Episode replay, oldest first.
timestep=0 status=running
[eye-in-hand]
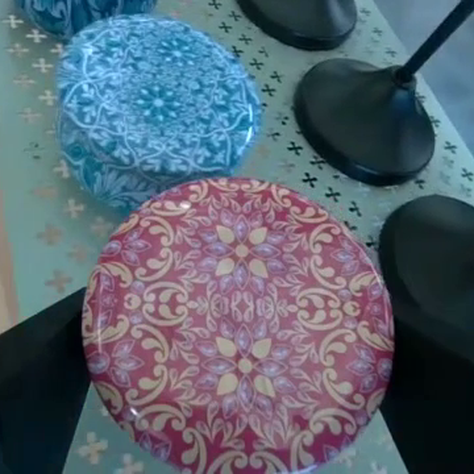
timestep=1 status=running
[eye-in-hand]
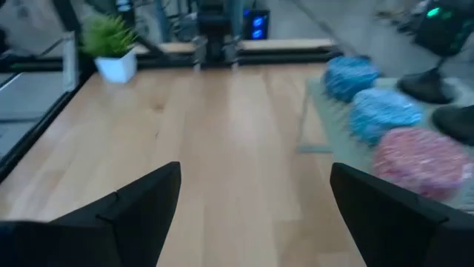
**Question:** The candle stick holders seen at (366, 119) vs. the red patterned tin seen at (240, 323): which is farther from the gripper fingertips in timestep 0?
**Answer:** candle stick holders

